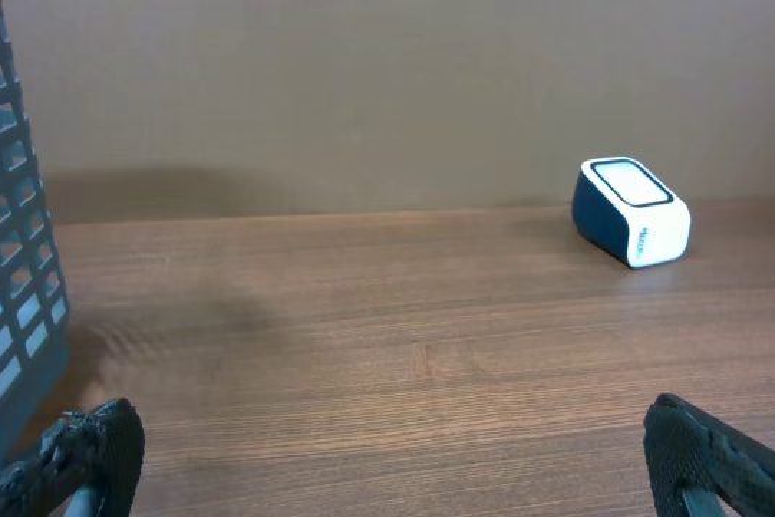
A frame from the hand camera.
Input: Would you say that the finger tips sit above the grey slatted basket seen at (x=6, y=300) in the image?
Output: no
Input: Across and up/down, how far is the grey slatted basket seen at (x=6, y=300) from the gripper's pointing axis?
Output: left: 9.6 inches, down: 2.9 inches
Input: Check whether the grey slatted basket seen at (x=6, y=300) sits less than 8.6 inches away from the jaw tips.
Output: no
